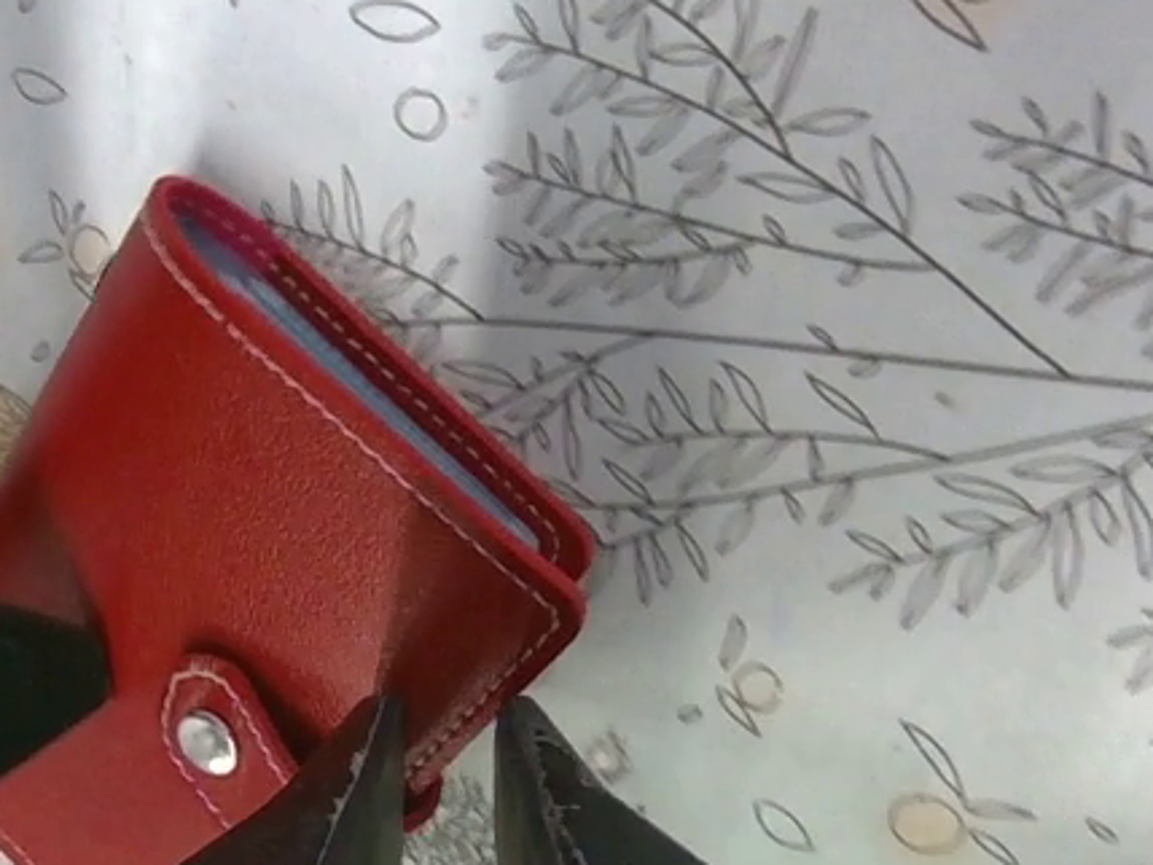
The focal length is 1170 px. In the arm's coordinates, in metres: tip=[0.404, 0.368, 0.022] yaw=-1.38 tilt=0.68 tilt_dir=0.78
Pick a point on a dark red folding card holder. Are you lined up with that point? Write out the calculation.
Dark red folding card holder: at (262, 509)
Where the gripper would land if it went straight down: (445, 717)
Gap right in the image ≈ -0.024 m
Gap up in the image ≈ 0.026 m
Image right, in the arm's axes = (cos(yaw), sin(yaw)) = (cos(-1.38), sin(-1.38)) = (0.190, -0.982)
Image up, in the arm's axes = (-sin(yaw), cos(yaw)) = (0.982, 0.190)
Move = gap right × image right + gap up × image up = -0.024 × (0.190, -0.982) + 0.026 × (0.982, 0.190) = (0.021, 0.029) m
Target = tip + move = (0.404, 0.368) + (0.021, 0.029) = (0.425, 0.397) m
Length of the move = √(0.021² + 0.029²) = 0.036 m
Lined up (within 0.02 m)? 0.036 ≥ 0.02, so no
